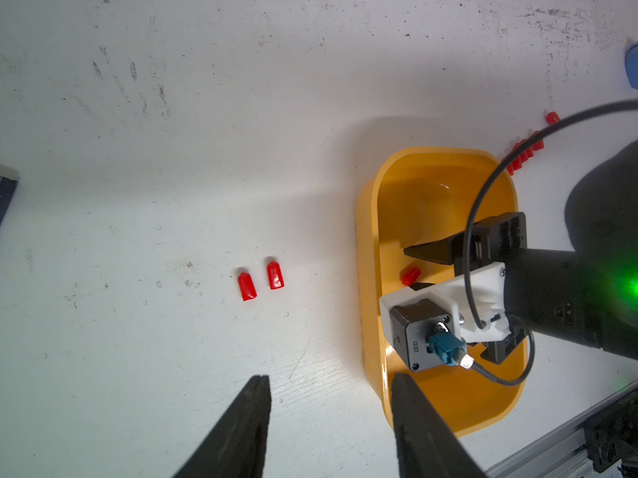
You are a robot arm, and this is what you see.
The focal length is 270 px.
Between the point at 222,433 and the point at 178,215, the more distant from the lens is the point at 178,215.
The direct distance between the point at 71,212 and the point at 178,215 works out to 75mm.
The point at 108,272 lies at roughly 228mm from the camera.
The direct distance between the point at 631,334 and the point at 108,272 works out to 345mm.
The picture puts the point at 71,212 at a depth of 222mm.
Of the point at 631,334 and the point at 79,39, nearest the camera position is the point at 631,334.
By my estimate, the point at 299,399 is 267mm from the camera.
The estimated distance from the point at 299,399 to the point at 79,39 is 348mm.
